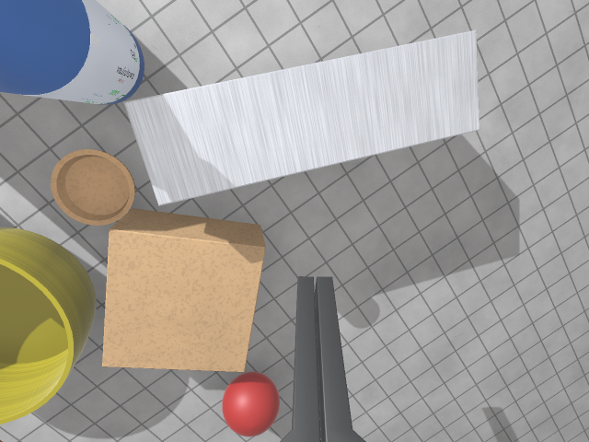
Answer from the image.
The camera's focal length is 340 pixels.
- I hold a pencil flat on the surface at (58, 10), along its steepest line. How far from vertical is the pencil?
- approximately 29 deg
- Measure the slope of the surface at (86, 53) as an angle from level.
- approximately 89 deg
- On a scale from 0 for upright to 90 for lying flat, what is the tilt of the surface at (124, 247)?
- approximately 90 deg
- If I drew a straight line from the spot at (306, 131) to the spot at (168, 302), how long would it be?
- approximately 0.165 m
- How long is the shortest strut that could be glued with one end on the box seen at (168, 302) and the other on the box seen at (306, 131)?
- approximately 0.033 m
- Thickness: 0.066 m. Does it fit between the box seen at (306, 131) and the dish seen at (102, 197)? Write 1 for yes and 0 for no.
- 0
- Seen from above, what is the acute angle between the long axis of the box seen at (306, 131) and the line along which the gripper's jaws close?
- approximately 13 deg
